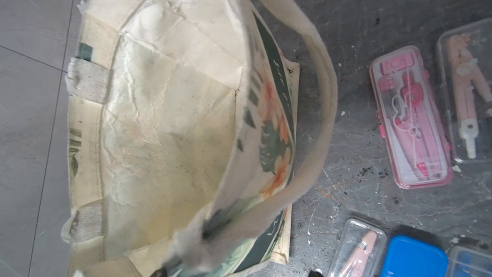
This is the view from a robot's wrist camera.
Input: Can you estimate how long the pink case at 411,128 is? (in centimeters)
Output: 16.3cm
